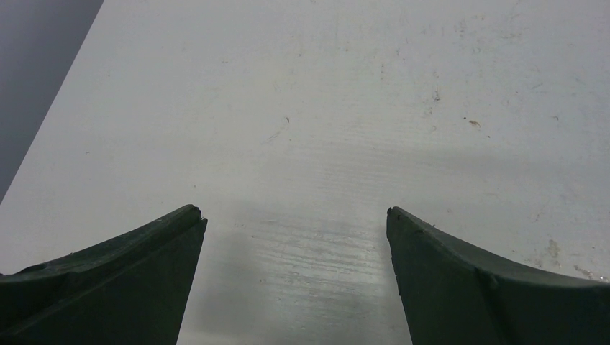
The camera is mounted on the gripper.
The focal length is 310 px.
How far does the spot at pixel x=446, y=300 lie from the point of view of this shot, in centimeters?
8 centimeters
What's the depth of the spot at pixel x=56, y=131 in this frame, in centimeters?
24 centimeters
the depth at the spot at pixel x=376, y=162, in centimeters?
19 centimeters
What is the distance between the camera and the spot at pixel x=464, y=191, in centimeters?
17 centimeters
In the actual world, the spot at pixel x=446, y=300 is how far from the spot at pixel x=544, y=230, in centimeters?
11 centimeters
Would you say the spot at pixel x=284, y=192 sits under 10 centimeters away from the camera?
no
